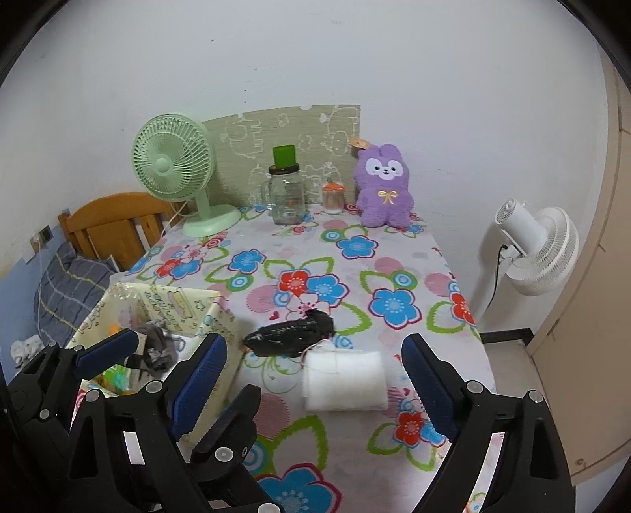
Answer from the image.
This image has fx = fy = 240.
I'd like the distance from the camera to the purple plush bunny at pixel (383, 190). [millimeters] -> About 520 millimeters
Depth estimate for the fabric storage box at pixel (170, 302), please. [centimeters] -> About 26.5 centimeters
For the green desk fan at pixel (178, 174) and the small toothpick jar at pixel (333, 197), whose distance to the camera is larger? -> The small toothpick jar
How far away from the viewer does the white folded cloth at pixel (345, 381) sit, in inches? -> About 9.4 inches
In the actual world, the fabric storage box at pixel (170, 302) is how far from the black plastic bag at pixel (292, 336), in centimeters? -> About 15.9 centimeters
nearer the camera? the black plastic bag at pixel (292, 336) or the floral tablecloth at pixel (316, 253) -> The black plastic bag
